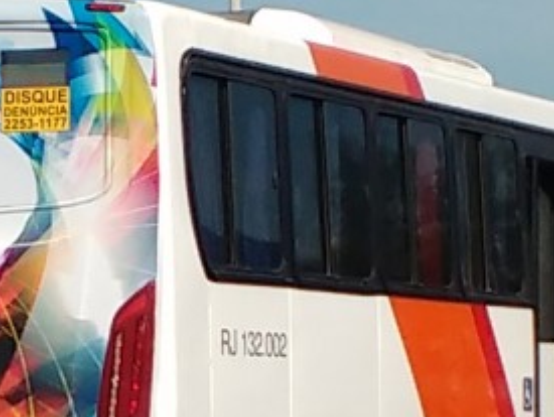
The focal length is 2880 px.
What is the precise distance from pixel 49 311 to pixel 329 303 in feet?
6.90

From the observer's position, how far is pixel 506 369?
56.0 feet

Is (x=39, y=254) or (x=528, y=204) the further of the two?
(x=528, y=204)

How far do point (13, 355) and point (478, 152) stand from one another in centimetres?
464

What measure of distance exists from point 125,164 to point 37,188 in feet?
1.43

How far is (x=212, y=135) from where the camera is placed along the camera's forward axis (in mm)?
13554

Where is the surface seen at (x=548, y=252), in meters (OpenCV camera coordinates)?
(1.70, 0.28, 18.04)

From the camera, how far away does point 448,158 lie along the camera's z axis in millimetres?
16438

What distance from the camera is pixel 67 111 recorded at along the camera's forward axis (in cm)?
1312

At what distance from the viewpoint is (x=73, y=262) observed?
12980 millimetres

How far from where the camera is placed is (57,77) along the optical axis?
13.2 meters

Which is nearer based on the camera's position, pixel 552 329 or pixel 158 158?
pixel 158 158

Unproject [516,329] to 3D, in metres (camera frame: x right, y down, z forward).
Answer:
(1.44, 0.73, 17.28)

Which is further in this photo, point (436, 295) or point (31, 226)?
point (436, 295)

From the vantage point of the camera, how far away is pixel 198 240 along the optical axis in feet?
43.5

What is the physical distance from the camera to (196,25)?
533 inches

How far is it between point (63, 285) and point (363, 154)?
2788 millimetres

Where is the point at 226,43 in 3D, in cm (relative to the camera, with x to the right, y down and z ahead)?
(-24, -79, 1382)

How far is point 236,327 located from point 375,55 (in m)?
2.75

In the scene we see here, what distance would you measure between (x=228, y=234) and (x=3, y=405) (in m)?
1.41

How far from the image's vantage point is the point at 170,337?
1290 centimetres
